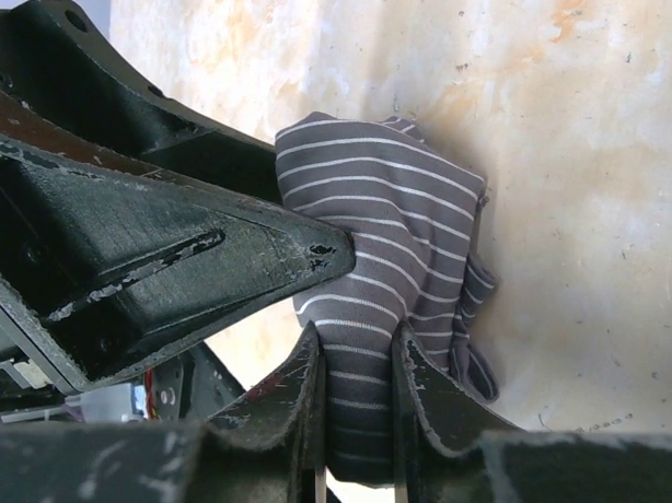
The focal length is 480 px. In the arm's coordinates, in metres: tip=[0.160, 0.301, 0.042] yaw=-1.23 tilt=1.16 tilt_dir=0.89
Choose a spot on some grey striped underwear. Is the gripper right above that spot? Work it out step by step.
Grey striped underwear: pixel (367, 180)
Spot straight below the gripper: (439, 324)
Gap right in the image: about 0.007 m, ignoring height (the point only appears left of the landing spot because of the viewpoint)
Gap up in the image: about 0.045 m
Image right, in the arm's axes = (cos(yaw), sin(yaw)) = (cos(-1.23), sin(-1.23)) = (0.334, -0.942)
Image up, in the arm's axes = (-sin(yaw), cos(yaw)) = (0.942, 0.334)
Move = gap right * image right + gap up * image up = 0.007 * (0.334, -0.942) + 0.045 * (0.942, 0.334) = (0.045, 0.008) m
Goal = tip + move = (0.160, 0.301) + (0.045, 0.008) = (0.205, 0.309) m
Distance to move = sqrt(0.045^2 + 0.008^2) = 0.046 m
Lined up (within 0.02 m)? 0.046 >= 0.02, so no
